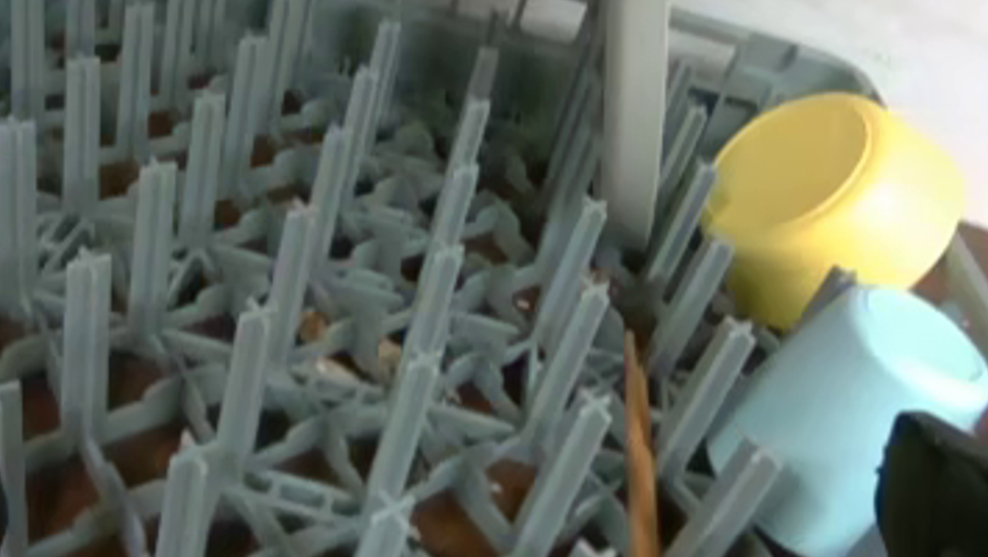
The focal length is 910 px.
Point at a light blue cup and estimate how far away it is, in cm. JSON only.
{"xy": [880, 357], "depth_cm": 30.3}
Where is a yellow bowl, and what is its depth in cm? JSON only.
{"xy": [839, 196], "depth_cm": 38.5}
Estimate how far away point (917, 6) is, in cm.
56.7
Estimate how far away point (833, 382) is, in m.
0.310
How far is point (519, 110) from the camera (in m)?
0.560
